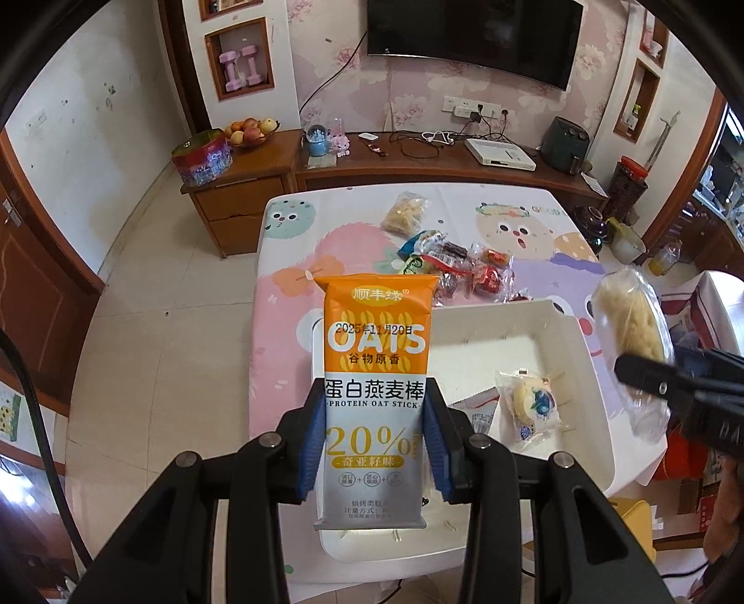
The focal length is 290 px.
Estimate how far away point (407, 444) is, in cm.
10.1
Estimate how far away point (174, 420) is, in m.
0.90
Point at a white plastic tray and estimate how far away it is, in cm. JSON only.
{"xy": [591, 372], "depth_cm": 25.3}
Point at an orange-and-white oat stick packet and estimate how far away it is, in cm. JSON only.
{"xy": [375, 400], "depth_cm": 10.3}
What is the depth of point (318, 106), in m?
1.14
